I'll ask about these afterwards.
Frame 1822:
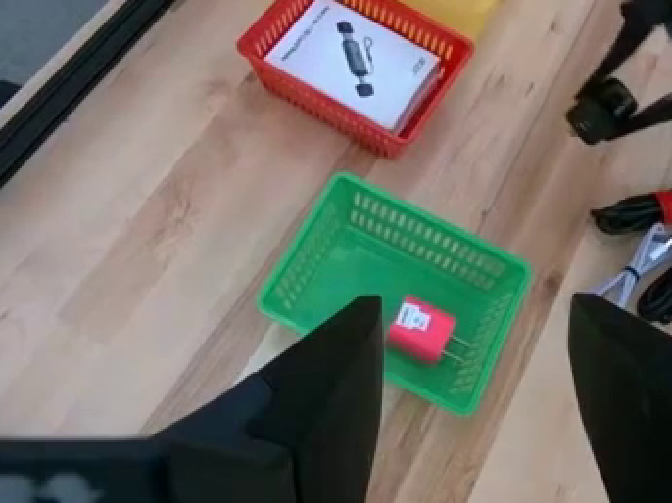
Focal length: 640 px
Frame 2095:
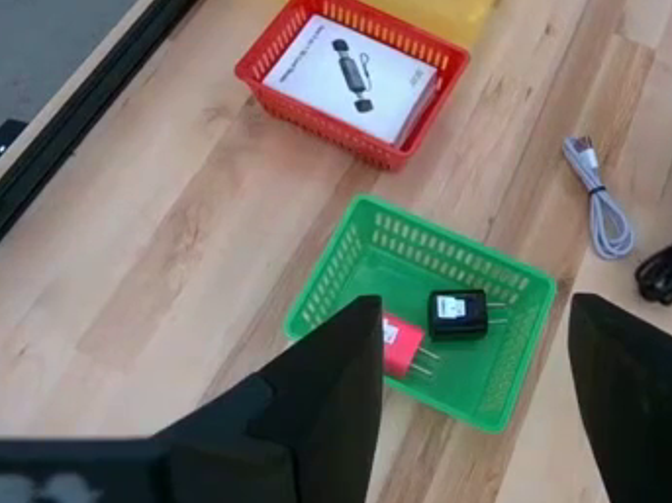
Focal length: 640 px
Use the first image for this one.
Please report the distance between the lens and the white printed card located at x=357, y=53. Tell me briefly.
Estimated at 50.9 cm.

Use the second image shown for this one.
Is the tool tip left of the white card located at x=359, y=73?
No.

